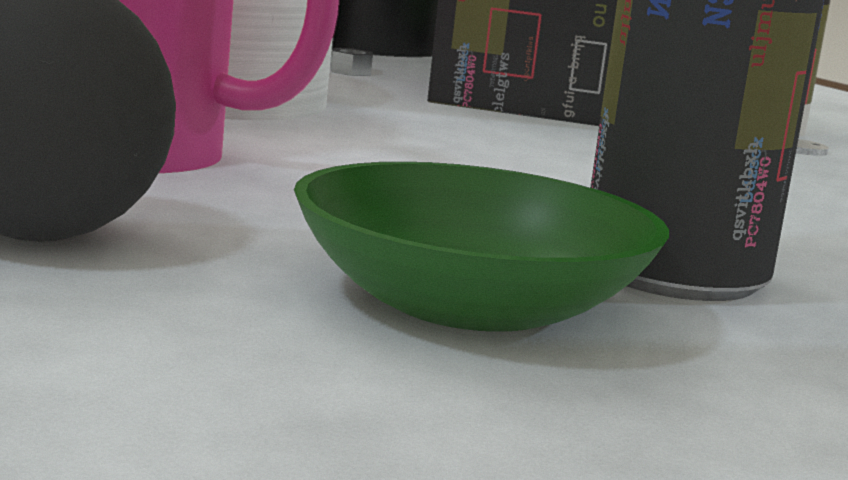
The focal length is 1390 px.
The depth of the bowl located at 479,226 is 374 mm.
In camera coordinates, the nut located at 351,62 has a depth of 665 mm.
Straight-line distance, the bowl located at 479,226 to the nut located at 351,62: 306 mm.
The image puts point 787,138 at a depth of 361 mm.
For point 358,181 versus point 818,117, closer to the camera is point 358,181.
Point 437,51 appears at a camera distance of 612 mm.
